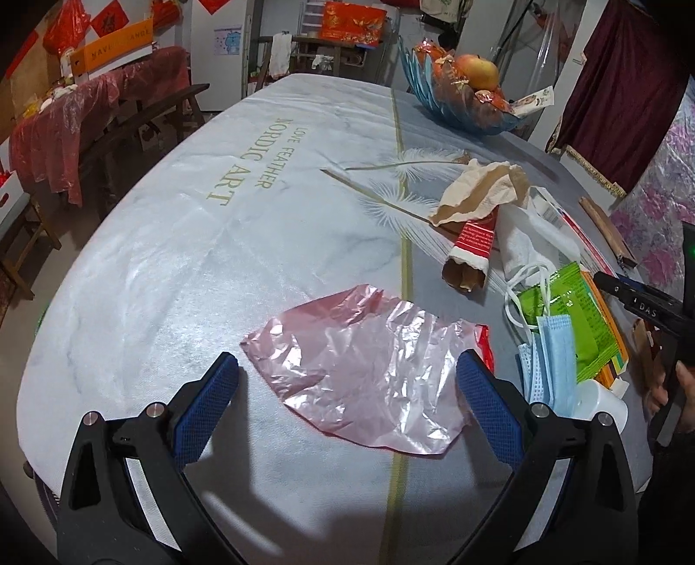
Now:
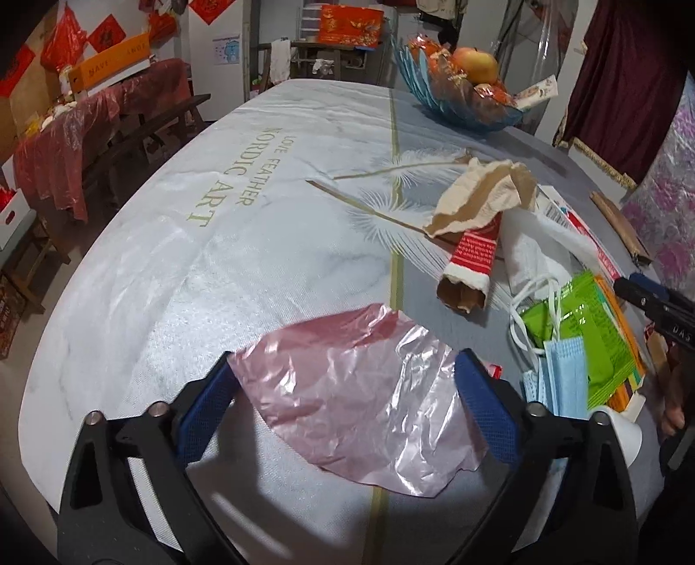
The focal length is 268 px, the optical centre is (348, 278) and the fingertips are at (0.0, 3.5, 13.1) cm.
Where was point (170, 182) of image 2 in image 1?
[186, 163]
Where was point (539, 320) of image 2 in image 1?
[530, 303]
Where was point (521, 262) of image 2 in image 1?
[515, 251]
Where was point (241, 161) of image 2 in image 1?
[256, 148]
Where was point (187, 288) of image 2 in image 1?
[211, 260]
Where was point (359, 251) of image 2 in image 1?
[373, 234]
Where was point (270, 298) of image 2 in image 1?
[294, 271]
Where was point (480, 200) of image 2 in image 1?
[480, 195]
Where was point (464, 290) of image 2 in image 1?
[466, 272]
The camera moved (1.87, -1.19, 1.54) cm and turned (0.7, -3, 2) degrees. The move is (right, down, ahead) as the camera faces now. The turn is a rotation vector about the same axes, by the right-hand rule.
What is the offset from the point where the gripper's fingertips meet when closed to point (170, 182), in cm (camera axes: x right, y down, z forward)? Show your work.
Match in image 1: (186, 163)
Lens distortion: too large to triangulate
Depth ≈ 20.0 cm
Right of the camera ≈ -16.8 cm
Down from the camera ≈ -9.0 cm
From the fingertips = (right, down, depth) − fingertips = (-16.8, -9.0, 20.0) − (0.0, 3.5, 13.1) = (-16.8, -12.5, 6.9) cm
Is that point where the fingertips would close? no
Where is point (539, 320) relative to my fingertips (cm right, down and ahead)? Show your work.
Match in image 1: (530, 303)
Lens distortion: too large to triangulate
Depth ≈ 13.8 cm
Right of the camera ≈ 12.3 cm
Down from the camera ≈ 2.7 cm
From the fingertips = (right, down, depth) − fingertips = (12.3, 2.7, 13.8) − (0.0, 3.5, 13.1) = (12.3, -0.8, 0.7) cm
Is that point where the fingertips would close? no
